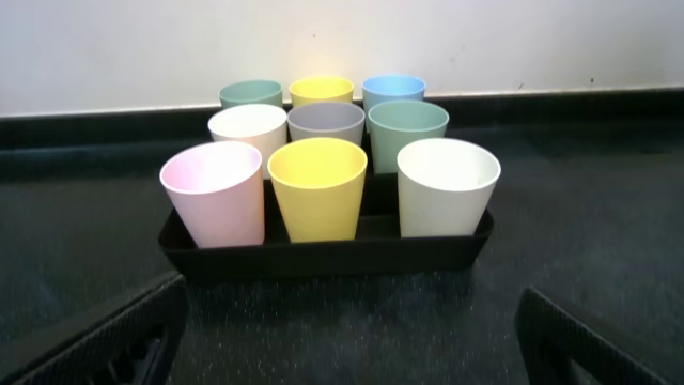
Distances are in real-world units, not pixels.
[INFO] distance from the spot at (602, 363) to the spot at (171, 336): 0.10 metres
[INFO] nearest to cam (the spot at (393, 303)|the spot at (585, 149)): the spot at (393, 303)
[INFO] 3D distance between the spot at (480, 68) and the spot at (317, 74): 0.23 metres
